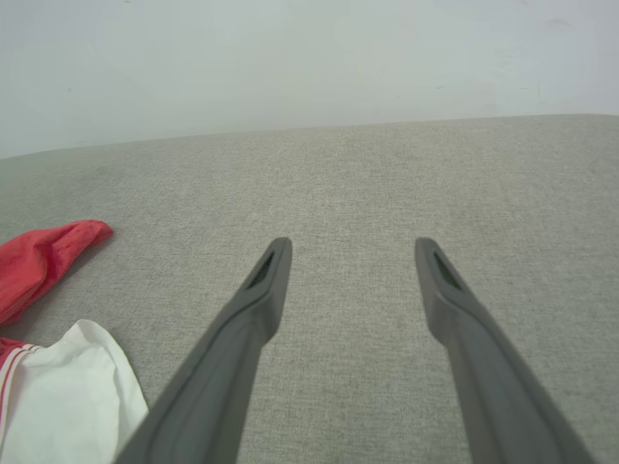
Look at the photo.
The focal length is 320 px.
Of the point at column 454, row 60 and the point at column 491, row 256, the camera is farther from the point at column 454, row 60.
Measured from the camera, the closer of the point at column 300, row 113 and the point at column 220, row 209 is the point at column 220, row 209.
Between the point at column 459, row 439 and the point at column 448, row 25, the lens is nearest to the point at column 459, row 439.
From the viewpoint of this photo, the point at column 378, row 320 is 19.7 cm away.
The Euclidean distance from the point at column 220, row 209 to the point at column 448, row 25 measures 42.1 cm.
